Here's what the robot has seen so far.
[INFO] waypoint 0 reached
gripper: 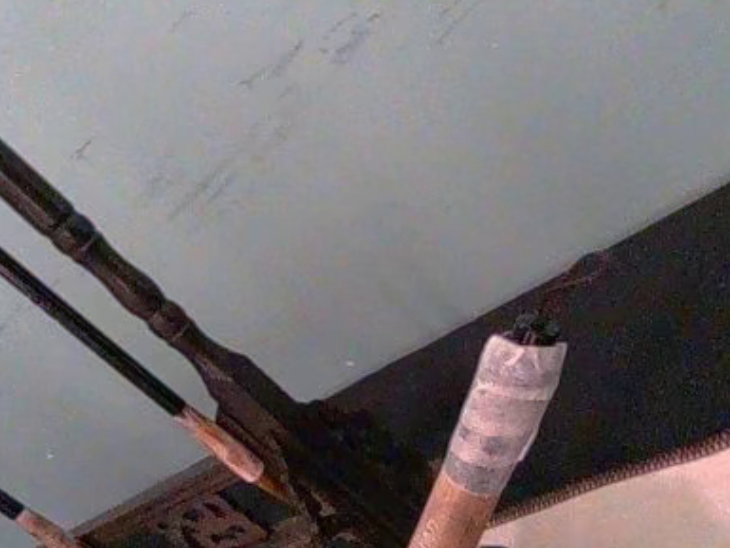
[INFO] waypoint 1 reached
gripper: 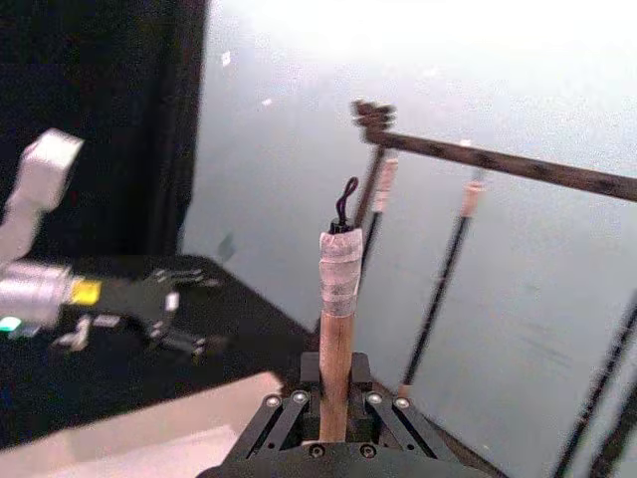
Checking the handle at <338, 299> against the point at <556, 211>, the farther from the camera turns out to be the point at <556, 211>.
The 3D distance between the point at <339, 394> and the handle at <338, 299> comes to 0.041m.
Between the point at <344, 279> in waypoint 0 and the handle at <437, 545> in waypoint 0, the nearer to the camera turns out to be the handle at <437, 545> in waypoint 0.
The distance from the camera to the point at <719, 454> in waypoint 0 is 0.258m.
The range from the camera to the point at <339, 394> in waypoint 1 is 0.149m.
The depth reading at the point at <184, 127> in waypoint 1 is 0.946m.
